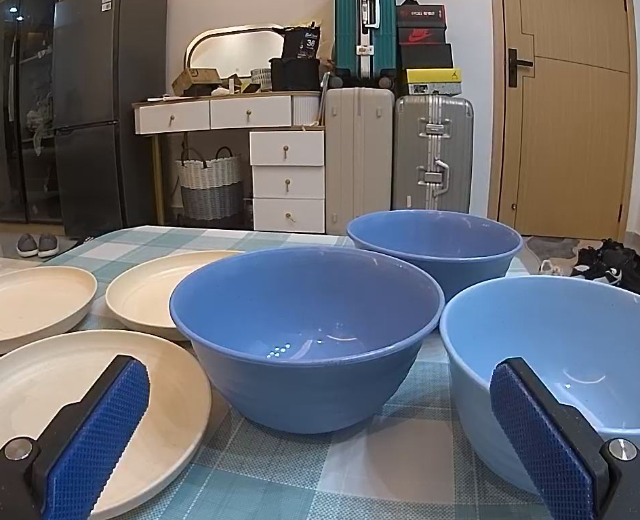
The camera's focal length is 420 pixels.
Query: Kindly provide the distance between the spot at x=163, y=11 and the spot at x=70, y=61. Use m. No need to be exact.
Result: 0.7 m
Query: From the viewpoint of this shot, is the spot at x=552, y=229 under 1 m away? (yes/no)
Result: No
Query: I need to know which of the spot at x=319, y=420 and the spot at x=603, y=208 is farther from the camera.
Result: The spot at x=603, y=208
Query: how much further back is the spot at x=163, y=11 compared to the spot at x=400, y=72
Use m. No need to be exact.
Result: 0.3 m
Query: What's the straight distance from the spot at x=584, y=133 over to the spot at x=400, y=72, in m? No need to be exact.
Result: 1.3 m
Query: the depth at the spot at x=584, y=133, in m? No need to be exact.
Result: 2.2 m
